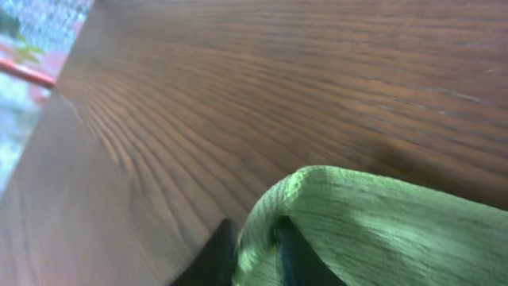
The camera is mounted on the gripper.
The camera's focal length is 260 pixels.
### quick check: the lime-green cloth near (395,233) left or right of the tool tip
Right

